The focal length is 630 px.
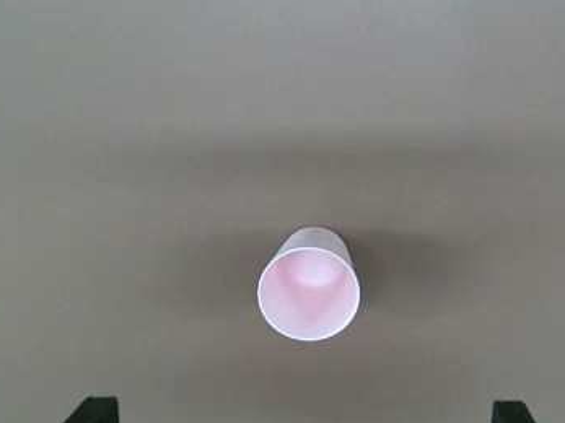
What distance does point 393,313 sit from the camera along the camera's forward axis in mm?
565

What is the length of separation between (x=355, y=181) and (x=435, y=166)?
69 mm

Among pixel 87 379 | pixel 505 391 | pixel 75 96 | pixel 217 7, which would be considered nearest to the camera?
pixel 217 7

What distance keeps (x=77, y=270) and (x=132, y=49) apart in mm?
203

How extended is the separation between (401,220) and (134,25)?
0.273 meters

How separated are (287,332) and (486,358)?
20.4 centimetres

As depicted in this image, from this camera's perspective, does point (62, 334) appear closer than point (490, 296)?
No

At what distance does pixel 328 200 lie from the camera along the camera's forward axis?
0.541 meters

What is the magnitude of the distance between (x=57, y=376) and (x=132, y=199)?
190 mm

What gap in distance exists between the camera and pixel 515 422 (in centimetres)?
13.6

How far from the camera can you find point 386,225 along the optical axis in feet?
1.778

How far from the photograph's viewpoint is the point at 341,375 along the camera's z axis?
58.7 centimetres

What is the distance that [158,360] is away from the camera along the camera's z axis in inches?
23.63

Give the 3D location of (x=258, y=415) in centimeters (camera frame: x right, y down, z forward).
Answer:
(-2.1, 19.1, 60.8)

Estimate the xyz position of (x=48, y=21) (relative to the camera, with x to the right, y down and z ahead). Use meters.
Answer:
(-0.188, -0.154, 0.521)

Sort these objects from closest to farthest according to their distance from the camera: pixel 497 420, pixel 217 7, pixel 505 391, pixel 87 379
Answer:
pixel 497 420
pixel 217 7
pixel 505 391
pixel 87 379

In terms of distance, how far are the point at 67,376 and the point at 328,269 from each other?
0.872 feet

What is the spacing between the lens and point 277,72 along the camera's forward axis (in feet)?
1.686

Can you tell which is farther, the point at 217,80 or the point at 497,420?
the point at 217,80

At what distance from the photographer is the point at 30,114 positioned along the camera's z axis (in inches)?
21.48

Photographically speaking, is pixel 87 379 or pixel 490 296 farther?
pixel 87 379

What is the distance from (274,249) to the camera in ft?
1.832

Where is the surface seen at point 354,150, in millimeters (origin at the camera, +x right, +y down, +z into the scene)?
(61, -51, 526)
